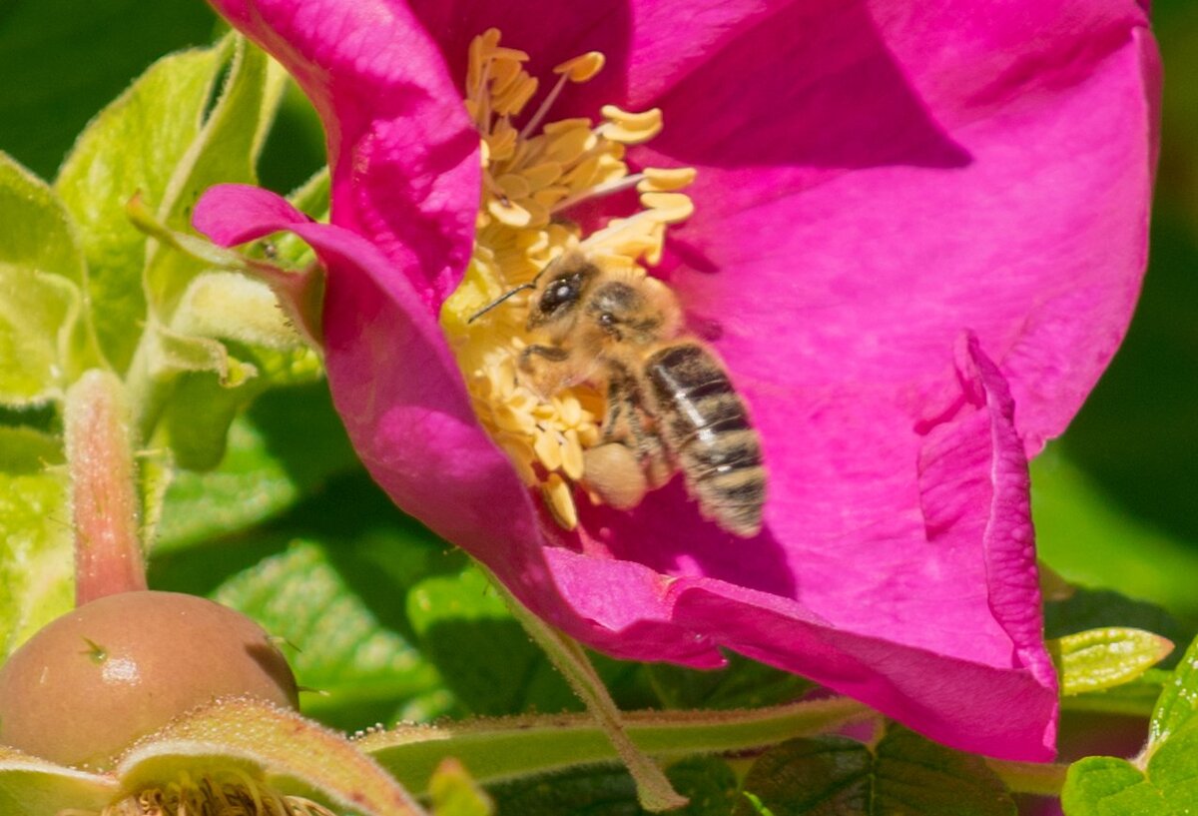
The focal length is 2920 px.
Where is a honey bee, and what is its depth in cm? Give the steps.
Location: (643, 390)
Opposite edges: (543, 270), (759, 531)
Size in the image = sqrt((759 - 543)**2 + (531 - 270)**2) = 339 px
Actual size ~ 1.3 cm
Depth = focal length * actual size / size in the image = 2920 * 1.3 / 339 = 11.2 cm
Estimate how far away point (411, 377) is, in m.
0.096
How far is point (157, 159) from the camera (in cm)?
11.6
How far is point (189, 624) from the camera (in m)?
0.099
